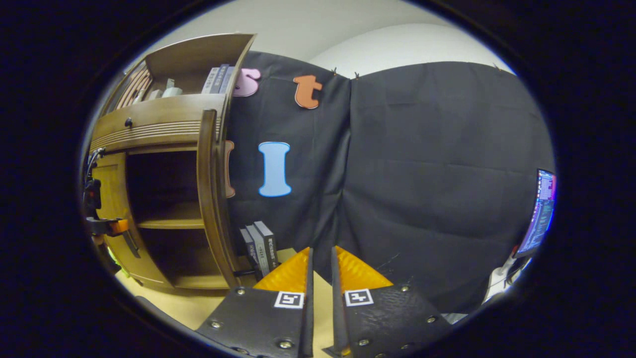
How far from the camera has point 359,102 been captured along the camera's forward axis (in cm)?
92.8

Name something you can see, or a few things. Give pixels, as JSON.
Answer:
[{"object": "lit monitor", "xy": [541, 214]}]

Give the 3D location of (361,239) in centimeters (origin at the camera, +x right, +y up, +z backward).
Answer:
(26.1, -39.0, -89.5)

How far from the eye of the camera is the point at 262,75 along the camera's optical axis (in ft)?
2.367

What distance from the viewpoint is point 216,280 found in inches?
16.26

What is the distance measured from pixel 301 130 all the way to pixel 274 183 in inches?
14.73

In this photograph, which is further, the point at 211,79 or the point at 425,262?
the point at 425,262

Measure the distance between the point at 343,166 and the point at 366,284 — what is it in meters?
0.956

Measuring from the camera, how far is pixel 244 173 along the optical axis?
2.403 ft

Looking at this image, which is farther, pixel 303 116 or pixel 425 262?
pixel 303 116

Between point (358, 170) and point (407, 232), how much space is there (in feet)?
1.594

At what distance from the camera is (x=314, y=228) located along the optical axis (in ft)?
3.302

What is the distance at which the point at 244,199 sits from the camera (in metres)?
0.739

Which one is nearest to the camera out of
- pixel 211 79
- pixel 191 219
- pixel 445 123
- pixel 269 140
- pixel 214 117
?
pixel 214 117

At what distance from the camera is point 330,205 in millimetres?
1029

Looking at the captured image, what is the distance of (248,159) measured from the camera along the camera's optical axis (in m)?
0.737

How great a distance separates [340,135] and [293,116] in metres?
0.331

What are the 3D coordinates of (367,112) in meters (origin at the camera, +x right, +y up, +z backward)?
(0.308, 0.503, -0.878)
